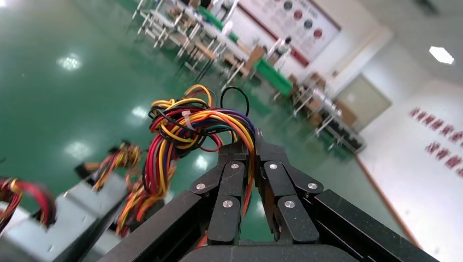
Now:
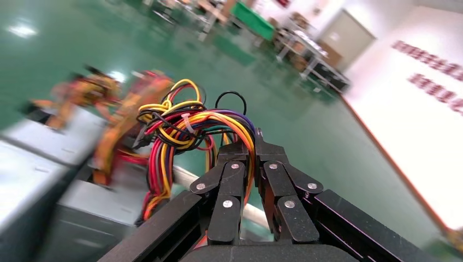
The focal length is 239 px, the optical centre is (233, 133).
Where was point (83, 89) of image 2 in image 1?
[117, 158]
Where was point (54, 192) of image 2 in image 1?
[86, 238]
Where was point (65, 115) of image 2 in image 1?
[104, 181]
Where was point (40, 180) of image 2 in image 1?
[82, 226]
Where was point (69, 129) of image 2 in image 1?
[104, 190]
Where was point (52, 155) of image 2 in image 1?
[91, 209]
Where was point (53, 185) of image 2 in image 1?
[89, 231]
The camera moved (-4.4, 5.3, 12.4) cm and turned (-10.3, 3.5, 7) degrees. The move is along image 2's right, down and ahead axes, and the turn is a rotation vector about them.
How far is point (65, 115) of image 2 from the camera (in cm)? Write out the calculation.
In image 1: (104, 181)
Lens distortion: small
Without the rotation = (104, 181) rotated by (10.3, -3.5, -7) degrees = (93, 155)
Shift in y = 155 − 115 = 40 px
Pixels from centre = 155 − 133 = 22 px
Depth = (focal length × move down − pixels from centre × move ahead) ÷ shift = (239 × 5.3 − 22 × 12.4) ÷ 40 = (1266.7 − 272.8) ÷ 40 = 993.9 ÷ 40 = 24.8 cm
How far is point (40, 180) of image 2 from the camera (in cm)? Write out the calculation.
In image 1: (82, 226)
Lens distortion: small
Without the rotation = (82, 226) rotated by (10.3, -3.5, -7) degrees = (80, 200)
Shift in x = 80 − 40 = 40 px
Pixels from centre = 80 − 233 = -153 px
Depth = (focal length × move right − pixels from centre × move ahead) ÷ shift = (239 × (-4.4) − (-153) × 12.4) ÷ 40 = (-1051.6 − (-1897.2)) ÷ 40 = 845.6 ÷ 40 = 21.1 cm
